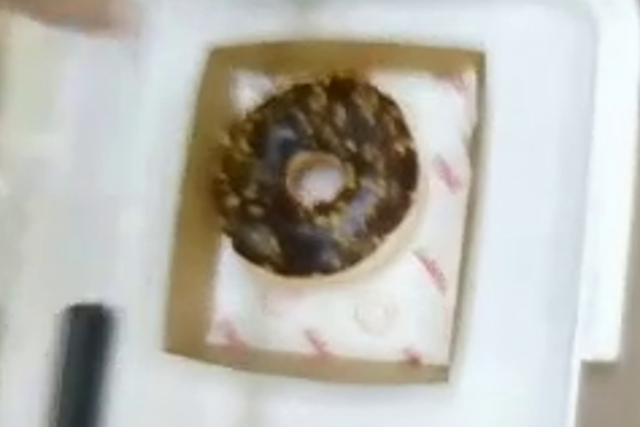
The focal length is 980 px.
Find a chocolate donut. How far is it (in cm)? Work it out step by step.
Location: (325, 122)
Edge pixels: (217, 207), (414, 150)
Span in the image = √((414 - 217)² + (207 - 150)²) = 205 px
Actual span ≈ 8.8 cm
Distance = focal length × actual span / span in the image = 980 × 8.8 / 205 = 42.1 cm
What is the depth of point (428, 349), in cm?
41.9
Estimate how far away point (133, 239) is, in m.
0.458
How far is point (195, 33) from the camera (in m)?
0.466
